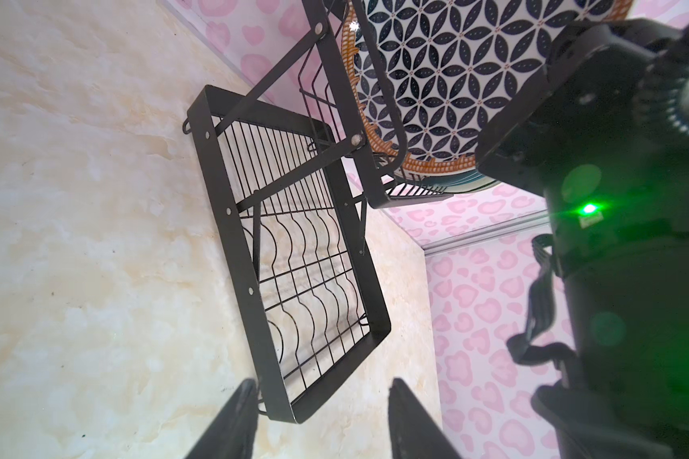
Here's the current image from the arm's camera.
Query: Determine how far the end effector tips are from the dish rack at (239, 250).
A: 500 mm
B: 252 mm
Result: B
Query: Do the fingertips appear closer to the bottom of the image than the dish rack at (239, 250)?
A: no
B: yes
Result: B
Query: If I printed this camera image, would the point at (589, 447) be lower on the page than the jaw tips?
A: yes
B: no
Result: A
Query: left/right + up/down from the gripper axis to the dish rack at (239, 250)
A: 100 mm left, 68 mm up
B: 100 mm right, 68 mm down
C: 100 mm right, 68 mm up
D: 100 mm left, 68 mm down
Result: D
